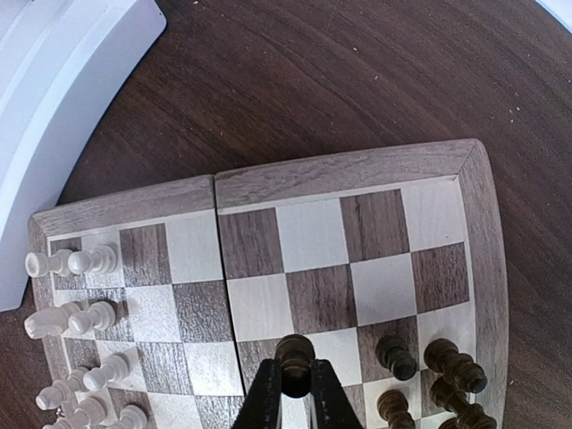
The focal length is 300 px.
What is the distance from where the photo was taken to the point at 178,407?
0.439 feet

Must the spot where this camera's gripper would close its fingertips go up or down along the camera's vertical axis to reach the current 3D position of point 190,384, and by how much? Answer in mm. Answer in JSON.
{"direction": "down", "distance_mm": 35}

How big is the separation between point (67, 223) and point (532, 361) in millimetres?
315

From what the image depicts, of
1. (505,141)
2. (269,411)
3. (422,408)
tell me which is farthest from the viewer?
(505,141)

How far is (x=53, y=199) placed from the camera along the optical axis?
0.563 feet

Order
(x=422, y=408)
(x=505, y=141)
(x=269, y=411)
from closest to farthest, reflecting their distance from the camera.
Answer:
(x=269, y=411), (x=422, y=408), (x=505, y=141)

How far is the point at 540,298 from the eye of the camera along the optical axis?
0.486ft

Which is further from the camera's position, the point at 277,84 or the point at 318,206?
the point at 277,84

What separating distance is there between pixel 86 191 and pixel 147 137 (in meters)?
0.06

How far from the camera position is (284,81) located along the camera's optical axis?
0.17 metres

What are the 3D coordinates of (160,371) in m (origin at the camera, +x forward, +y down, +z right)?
(0.137, 0.085, -0.069)

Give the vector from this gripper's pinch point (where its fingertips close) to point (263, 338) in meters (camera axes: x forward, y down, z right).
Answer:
(0.043, 0.005, -0.014)

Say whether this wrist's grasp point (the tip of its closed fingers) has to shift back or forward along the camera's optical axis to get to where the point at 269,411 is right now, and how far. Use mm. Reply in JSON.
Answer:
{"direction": "back", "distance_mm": 31}

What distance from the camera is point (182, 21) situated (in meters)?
0.18

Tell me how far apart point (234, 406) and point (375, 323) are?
0.08 meters

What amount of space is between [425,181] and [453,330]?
0.08 meters

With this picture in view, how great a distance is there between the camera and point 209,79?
177 mm

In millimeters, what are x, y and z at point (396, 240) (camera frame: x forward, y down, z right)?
(135, 13, 49)

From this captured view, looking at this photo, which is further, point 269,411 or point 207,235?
point 207,235

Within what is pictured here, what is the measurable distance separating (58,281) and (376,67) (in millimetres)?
239

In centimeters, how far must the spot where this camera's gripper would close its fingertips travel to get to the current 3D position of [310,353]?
0.9

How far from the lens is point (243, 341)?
0.444 feet

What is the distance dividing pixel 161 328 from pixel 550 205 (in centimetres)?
25.2

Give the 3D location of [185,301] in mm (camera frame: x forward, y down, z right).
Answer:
(139, 44, -52)

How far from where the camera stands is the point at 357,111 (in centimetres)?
16.8

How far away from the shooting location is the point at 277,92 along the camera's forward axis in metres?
0.17

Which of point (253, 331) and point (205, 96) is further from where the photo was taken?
point (205, 96)
